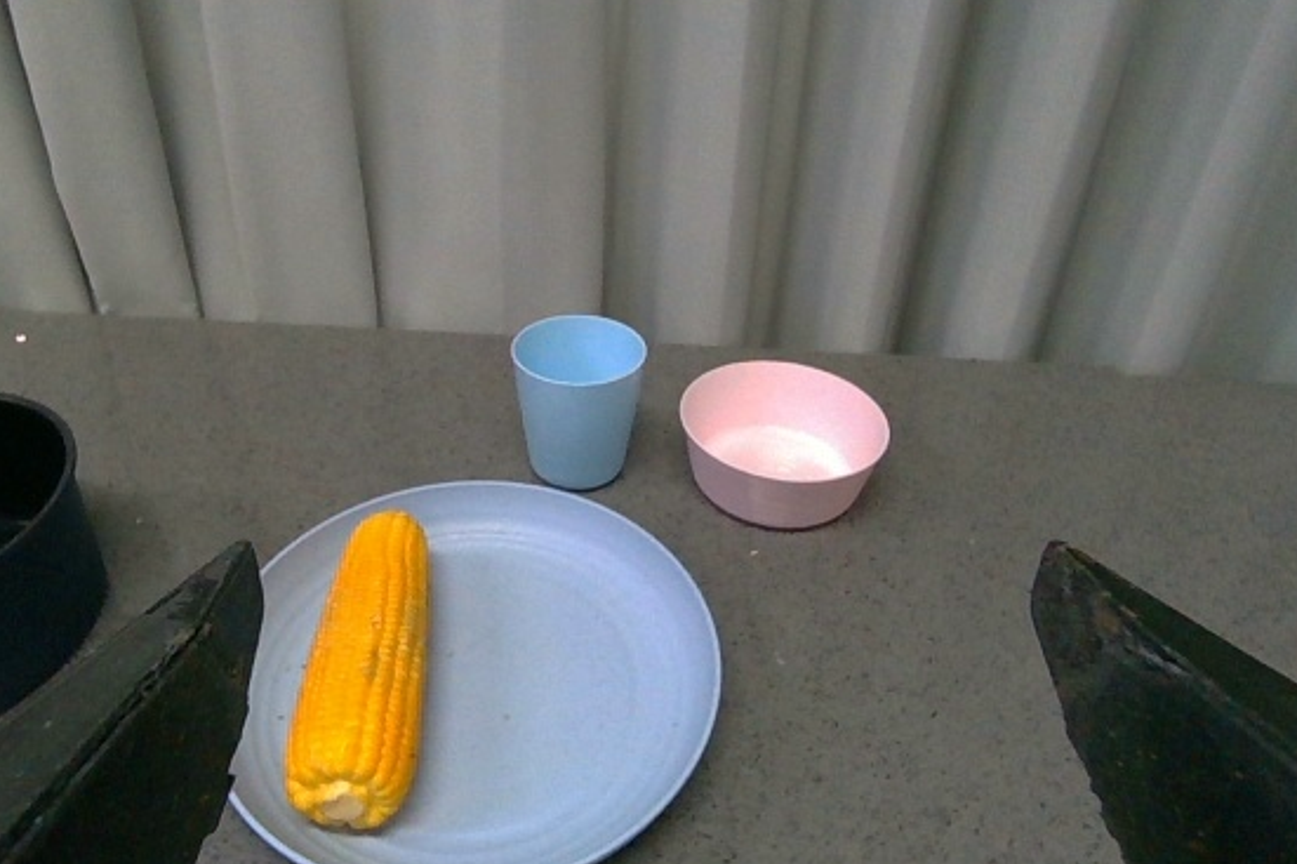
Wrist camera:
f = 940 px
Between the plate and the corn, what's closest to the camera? The corn.
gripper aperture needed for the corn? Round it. 5 cm.
